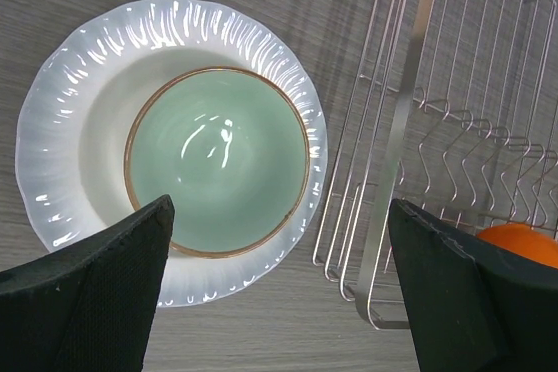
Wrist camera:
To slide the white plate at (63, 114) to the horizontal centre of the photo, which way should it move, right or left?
right

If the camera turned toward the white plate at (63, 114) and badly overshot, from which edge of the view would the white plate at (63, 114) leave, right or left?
right

